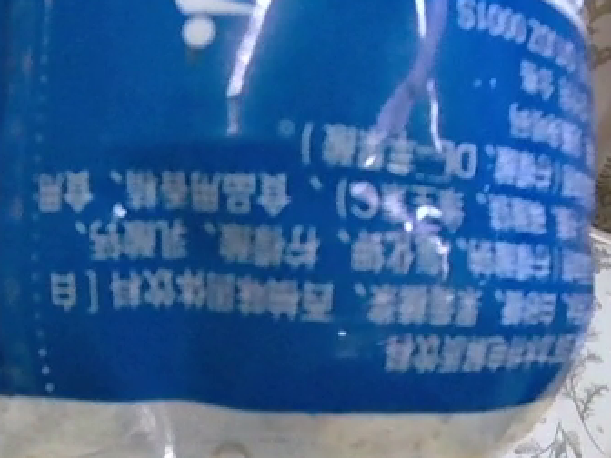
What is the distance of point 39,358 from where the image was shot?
5.7cm

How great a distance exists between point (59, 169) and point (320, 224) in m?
0.02

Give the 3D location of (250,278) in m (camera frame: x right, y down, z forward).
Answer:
(-0.004, 0.004, 0.056)

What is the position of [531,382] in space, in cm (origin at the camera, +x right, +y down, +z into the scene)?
(2.1, 1.5, 7.0)

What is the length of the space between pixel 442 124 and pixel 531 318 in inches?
0.79

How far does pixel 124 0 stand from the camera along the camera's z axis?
57mm

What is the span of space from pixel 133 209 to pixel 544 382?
44 mm

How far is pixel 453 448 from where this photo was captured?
0.07 metres

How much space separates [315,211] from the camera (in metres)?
0.06

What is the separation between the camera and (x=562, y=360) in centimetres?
7.4

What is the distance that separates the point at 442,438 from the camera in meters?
0.07

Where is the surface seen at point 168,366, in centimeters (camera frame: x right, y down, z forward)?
(-1.1, 1.1, 5.7)

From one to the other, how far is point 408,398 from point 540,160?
26 millimetres

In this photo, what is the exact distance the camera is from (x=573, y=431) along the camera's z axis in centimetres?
43.3

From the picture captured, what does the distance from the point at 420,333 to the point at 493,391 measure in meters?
0.01

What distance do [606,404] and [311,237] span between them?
0.45 meters

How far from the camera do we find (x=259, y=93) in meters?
0.06

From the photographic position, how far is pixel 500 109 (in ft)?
0.22
